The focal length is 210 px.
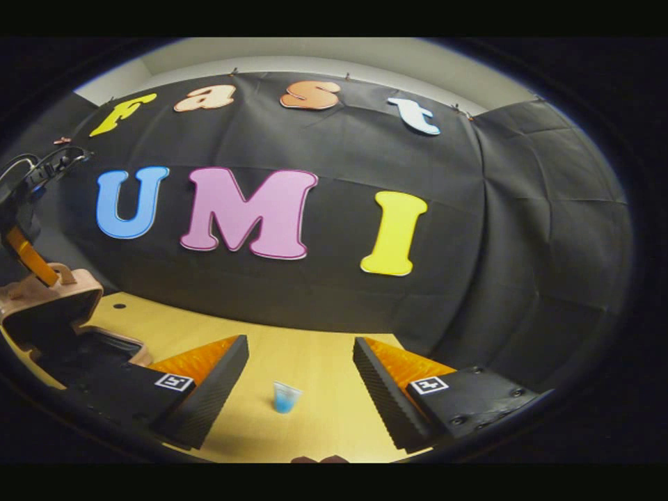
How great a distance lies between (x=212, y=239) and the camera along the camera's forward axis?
1.781 feet

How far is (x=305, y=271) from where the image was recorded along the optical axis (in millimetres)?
603

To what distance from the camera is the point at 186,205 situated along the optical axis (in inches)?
20.08

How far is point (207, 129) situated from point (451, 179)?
860 millimetres

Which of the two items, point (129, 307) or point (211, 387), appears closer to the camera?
point (211, 387)

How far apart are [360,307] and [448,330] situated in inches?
16.75

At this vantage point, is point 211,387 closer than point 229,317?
Yes

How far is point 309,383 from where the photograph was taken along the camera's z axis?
1.263 feet

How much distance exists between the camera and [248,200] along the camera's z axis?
540mm

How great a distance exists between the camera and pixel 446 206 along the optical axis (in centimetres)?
63.6

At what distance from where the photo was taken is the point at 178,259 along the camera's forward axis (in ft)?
1.76

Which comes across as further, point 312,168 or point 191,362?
point 312,168

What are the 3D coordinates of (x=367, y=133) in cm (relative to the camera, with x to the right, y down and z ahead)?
(12.4, -42.4, 56.3)

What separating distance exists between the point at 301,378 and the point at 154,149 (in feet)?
3.15

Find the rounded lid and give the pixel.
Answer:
(42, 299)

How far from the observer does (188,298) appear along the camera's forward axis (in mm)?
569

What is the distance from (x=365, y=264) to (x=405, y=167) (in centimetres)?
38.1

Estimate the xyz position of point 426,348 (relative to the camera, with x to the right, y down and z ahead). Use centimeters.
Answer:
(41.4, 45.1, 72.8)
